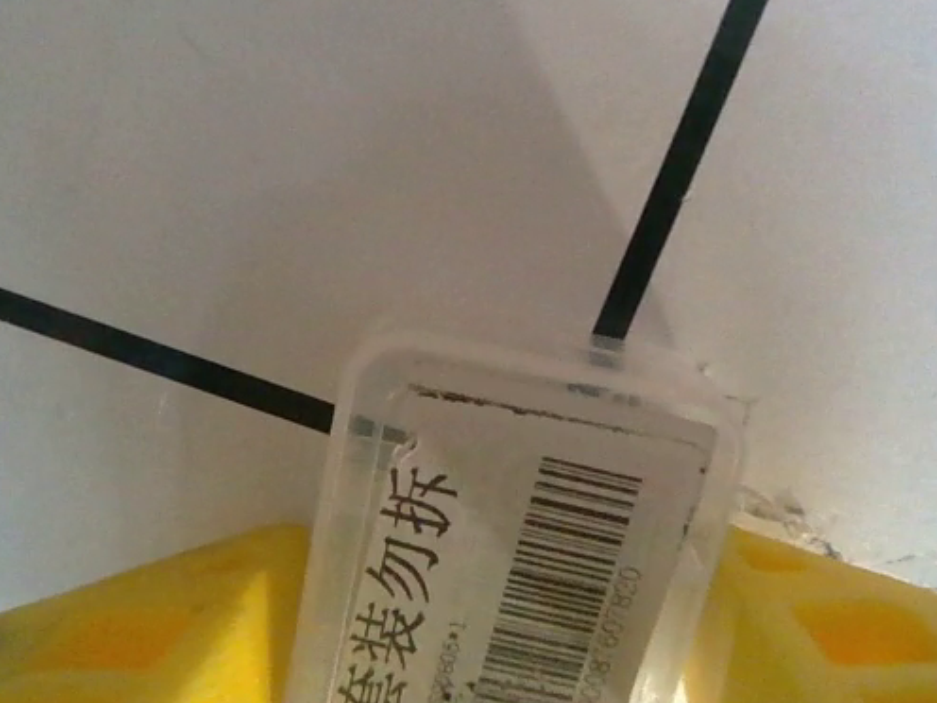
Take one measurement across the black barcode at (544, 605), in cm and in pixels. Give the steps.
True span ≈ 1.0 cm
Edge pixels: (504, 593), (598, 622)
Apparent span = √((598 − 504)² + (622 − 593)²) = 98 px
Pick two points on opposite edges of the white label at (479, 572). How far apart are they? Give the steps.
True span ≈ 3.1 cm
Edge pixels: (368, 547), (658, 614)
Apparent span = √((658 − 368)² + (614 − 547)²) = 298 px
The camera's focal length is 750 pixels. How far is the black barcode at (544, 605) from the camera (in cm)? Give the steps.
Distance from the camera = focal length × true span ÷ apparent span = 750 × 1.0 ÷ 98 = 7.7 cm
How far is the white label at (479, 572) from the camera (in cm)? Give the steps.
Distance from the camera = focal length × true span ÷ apparent span = 750 × 3.1 ÷ 298 = 7.8 cm
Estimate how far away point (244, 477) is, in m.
0.092
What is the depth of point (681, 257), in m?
0.086
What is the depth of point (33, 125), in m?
0.083
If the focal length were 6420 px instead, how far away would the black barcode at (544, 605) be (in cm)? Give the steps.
Distance from the camera = focal length × true span ÷ apparent span = 6420 × 1.0 ÷ 98 = 65.5 cm
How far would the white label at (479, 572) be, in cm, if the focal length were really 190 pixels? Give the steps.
Distance from the camera = focal length × true span ÷ apparent span = 190 × 3.1 ÷ 298 = 2.0 cm
